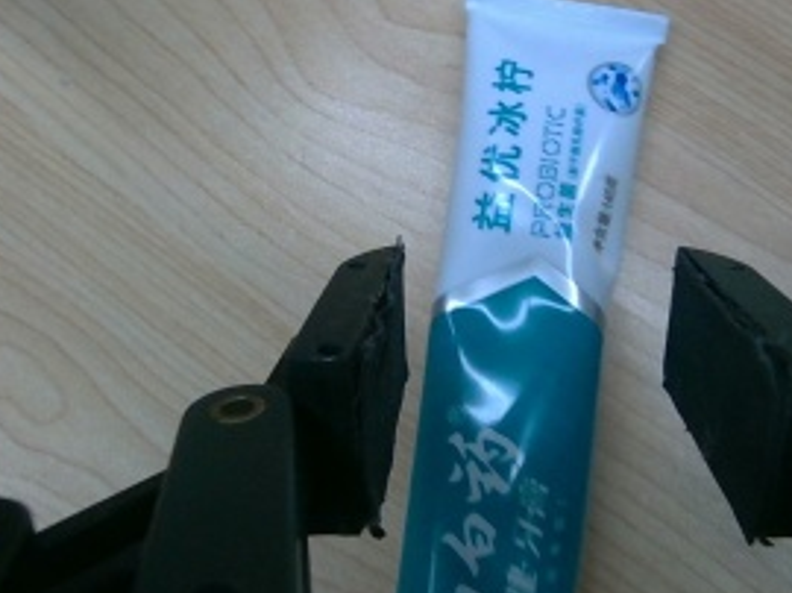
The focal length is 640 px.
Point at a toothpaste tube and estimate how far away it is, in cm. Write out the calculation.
Position in the image: (529, 312)
Endpoints: (439, 294), (602, 313)
Apparent size = sqrt((602 - 439)**2 + (313 - 294)**2) = 164 px
Actual size ~ 3.2 cm
Distance = focal length * actual size / apparent size = 640 * 3.2 / 164 = 12.5 cm
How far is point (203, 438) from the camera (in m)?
0.06
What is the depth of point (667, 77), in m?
0.15
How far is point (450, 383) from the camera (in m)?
0.12
